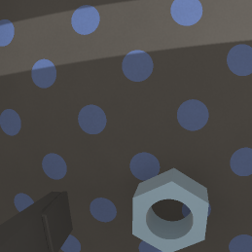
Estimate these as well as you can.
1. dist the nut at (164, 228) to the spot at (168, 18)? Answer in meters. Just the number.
0.077
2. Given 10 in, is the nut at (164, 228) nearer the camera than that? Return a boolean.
true
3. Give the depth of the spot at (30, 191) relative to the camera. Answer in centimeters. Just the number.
12.3
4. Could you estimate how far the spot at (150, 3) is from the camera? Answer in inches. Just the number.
3.8
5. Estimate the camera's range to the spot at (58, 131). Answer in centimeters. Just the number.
11.5
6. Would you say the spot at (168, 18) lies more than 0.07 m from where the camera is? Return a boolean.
true
